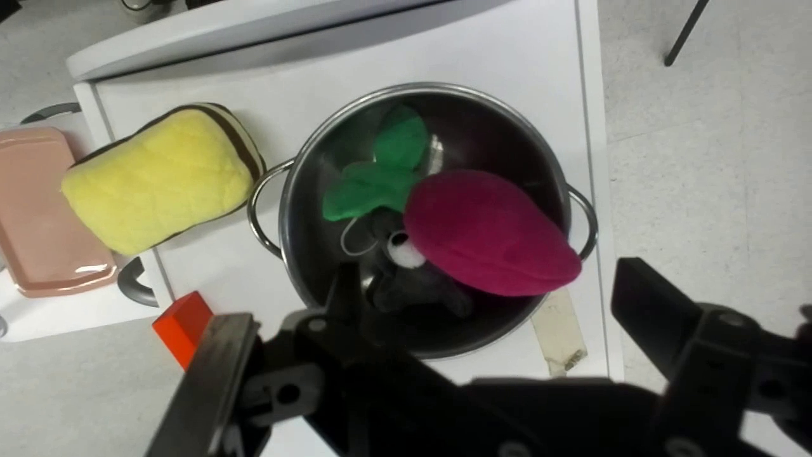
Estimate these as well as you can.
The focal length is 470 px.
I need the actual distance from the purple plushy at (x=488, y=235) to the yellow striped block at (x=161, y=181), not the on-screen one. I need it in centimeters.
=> Estimated: 13.7 cm.
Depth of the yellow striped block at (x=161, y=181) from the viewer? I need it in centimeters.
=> Around 19.6 cm.
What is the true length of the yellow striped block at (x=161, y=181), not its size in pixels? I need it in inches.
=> Looks like 3.2 in.
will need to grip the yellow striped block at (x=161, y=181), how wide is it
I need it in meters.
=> Close to 0.046 m.
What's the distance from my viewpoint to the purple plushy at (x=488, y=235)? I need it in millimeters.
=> About 175 mm.
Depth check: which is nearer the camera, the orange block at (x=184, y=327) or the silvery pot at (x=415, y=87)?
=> The silvery pot, it seems.
